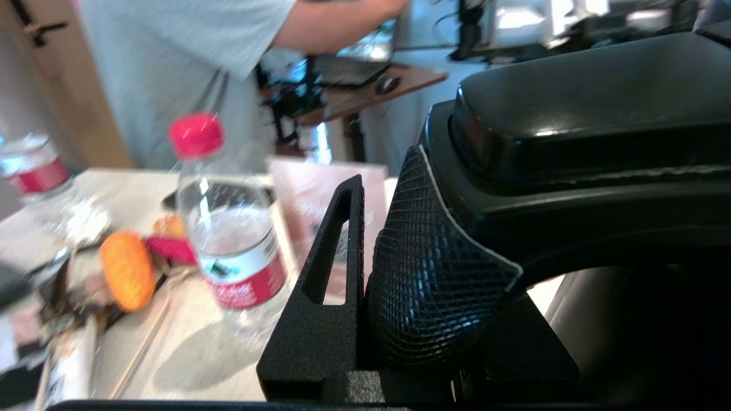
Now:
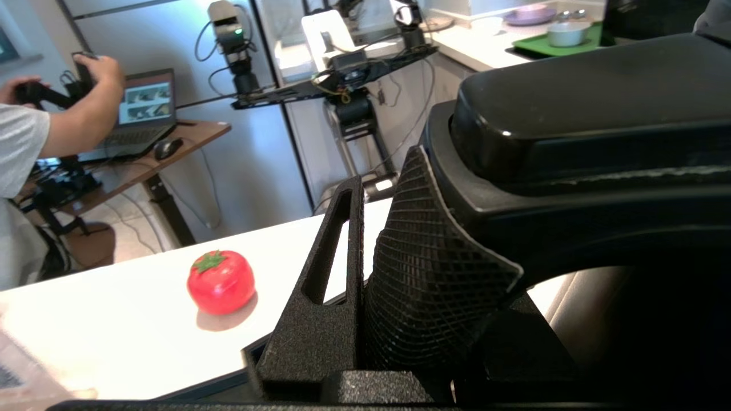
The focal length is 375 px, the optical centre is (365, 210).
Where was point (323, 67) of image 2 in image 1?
[562, 30]
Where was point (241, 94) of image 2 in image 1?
[464, 45]
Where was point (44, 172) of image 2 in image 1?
[289, 84]
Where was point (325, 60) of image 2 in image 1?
[568, 23]
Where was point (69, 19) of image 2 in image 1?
out of view
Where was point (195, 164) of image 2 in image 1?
[385, 110]
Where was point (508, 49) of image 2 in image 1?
out of view
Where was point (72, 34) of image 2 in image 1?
out of view
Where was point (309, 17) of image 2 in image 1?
out of view
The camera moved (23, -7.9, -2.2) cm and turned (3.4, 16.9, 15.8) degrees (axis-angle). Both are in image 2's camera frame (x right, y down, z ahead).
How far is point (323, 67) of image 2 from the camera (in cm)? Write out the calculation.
Match in image 1: (562, 30)
Lens distortion: small
With the camera's turn undone = (562, 30) rotated by (-3.4, -16.9, -15.8) degrees = (389, 43)
Parallax in x = 389 - 323 = 66 px
Pixels from centre = 389 - 365 = 24 px
Depth = (focal length * move right - pixels from centre * move ahead) / parallax = (375 * 23 - 24 * (-2.2)) / 66 = (8625 - (-52.8)) / 66 = 8677.8 / 66 = 131.5 cm
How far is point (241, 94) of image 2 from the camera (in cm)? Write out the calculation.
Match in image 1: (464, 45)
Lens distortion: small
With the camera's turn undone = (464, 45) rotated by (-3.4, -16.9, -15.8) degrees = (308, 68)
Parallax in x = 308 - 241 = 67 px
Pixels from centre = 308 - 365 = -57 px
Depth = (focal length * move right - pixels from centre * move ahead) / parallax = (375 * 23 - (-57) * (-2.2)) / 67 = (8625 - 125.4) / 67 = 8499.6 / 67 = 126.9 cm
